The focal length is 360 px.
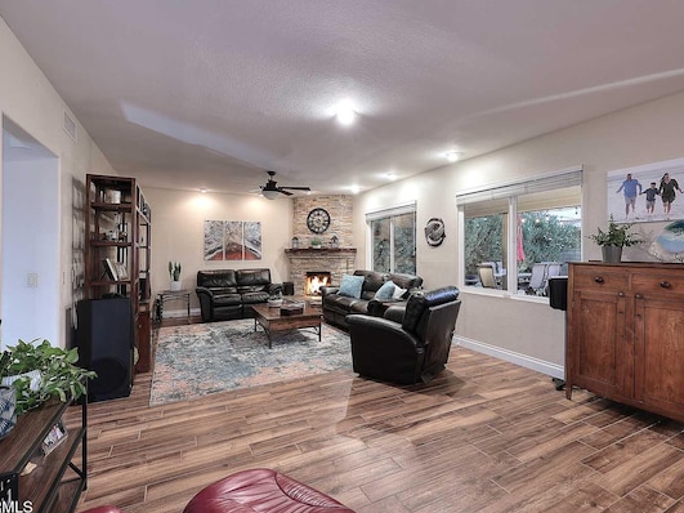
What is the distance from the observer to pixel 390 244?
23.5 feet

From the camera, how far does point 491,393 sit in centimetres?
339

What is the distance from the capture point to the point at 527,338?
4.14m

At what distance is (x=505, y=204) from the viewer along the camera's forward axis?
4.66 metres

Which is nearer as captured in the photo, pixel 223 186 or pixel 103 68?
pixel 103 68

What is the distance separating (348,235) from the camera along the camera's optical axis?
8430 millimetres

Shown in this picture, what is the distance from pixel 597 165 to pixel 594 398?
7.25ft

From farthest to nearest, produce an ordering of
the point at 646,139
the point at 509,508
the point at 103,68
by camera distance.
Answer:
the point at 646,139, the point at 103,68, the point at 509,508

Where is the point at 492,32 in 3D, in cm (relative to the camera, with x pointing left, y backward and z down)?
(-90, -214, -132)

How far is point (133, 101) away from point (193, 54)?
3.61 ft

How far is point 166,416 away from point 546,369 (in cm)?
376

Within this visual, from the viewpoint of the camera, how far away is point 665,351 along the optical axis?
2.64 meters

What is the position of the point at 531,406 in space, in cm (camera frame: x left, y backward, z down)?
(-165, -311, 130)

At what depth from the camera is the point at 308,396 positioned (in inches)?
133

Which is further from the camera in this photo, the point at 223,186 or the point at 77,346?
the point at 223,186

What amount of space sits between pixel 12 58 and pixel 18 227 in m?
1.35

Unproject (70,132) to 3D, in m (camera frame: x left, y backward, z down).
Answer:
(2.44, -3.35, -1.12)

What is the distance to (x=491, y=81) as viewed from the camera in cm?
276

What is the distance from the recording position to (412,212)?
6326mm

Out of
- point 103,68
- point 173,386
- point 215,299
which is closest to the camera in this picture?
point 103,68

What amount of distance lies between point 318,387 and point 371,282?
10.5 ft

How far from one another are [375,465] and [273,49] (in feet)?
8.97
